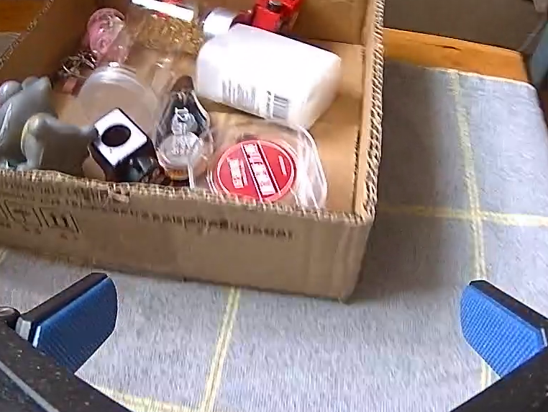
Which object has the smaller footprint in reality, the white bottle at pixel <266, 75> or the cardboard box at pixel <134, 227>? white bottle
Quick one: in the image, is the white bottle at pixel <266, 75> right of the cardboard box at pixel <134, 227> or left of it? right
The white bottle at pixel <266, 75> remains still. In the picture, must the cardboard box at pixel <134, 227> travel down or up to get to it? up
